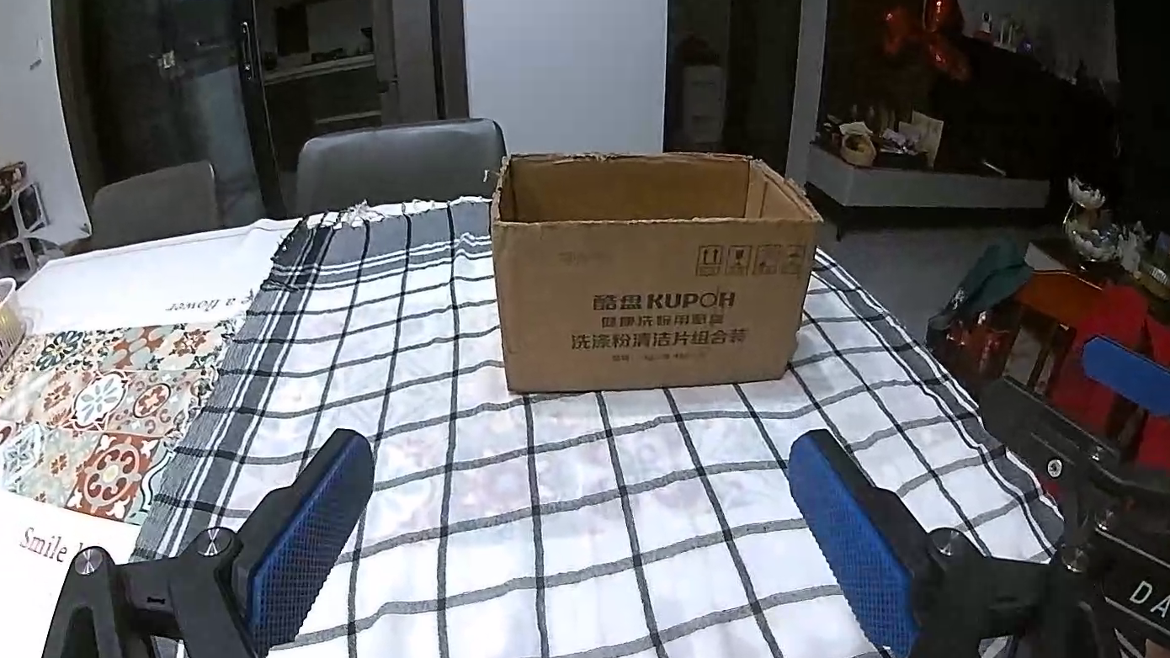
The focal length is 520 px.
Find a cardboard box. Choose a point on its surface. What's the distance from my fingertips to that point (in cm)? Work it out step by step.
Where the fingertips would meet: pixel (579, 423), depth ≈ 13.1 cm
Cardboard box: pixel (655, 277), depth ≈ 34.9 cm
Ahead = object depth - fingertip depth = 34.9 - 13.1 = 21.8 cm
Right of the fingertips ≈ 5.1 cm
Down from the fingertips ≈ -4.3 cm
Distance = √(ahead² + right² + down²) = √(21.8² + 5.1² + (-4.3)²) = 22.8 cm
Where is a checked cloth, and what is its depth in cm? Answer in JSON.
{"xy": [587, 517], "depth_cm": 30.7}
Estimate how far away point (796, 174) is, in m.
2.67
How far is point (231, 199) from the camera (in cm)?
150.9
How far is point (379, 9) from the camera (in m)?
1.43
